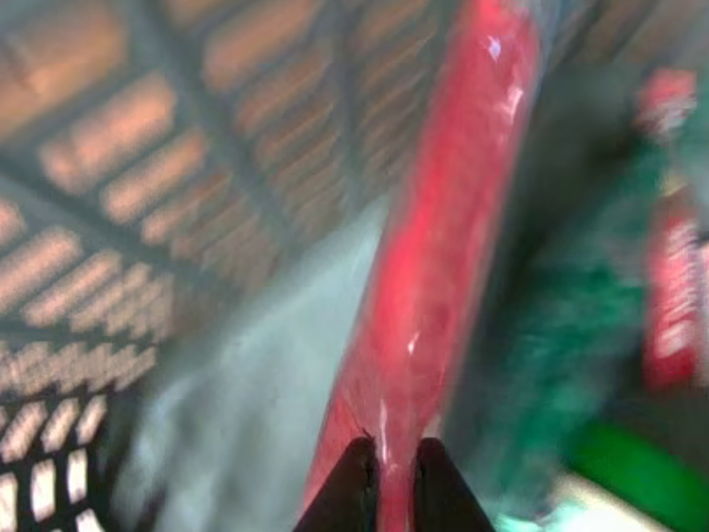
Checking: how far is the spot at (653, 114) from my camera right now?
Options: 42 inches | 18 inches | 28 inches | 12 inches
12 inches
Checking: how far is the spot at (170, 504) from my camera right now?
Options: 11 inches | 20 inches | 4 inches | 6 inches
11 inches
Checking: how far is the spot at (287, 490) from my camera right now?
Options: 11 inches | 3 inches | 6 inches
11 inches
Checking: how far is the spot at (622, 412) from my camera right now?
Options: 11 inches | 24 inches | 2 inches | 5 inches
11 inches
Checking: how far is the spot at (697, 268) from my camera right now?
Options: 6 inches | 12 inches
12 inches
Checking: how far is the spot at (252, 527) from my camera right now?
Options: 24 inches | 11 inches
11 inches
